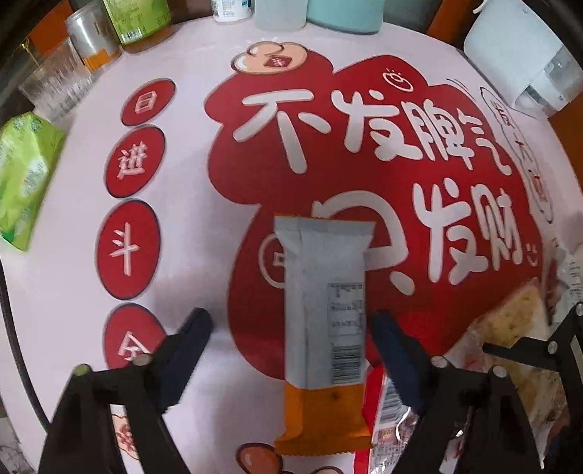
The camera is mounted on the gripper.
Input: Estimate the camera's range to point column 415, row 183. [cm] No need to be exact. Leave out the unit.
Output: 15
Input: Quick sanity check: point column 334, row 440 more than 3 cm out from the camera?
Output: yes
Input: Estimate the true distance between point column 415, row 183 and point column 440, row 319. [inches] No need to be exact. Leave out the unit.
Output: 4
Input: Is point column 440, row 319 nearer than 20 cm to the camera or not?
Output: yes
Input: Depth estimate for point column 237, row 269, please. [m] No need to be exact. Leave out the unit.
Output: 0.12
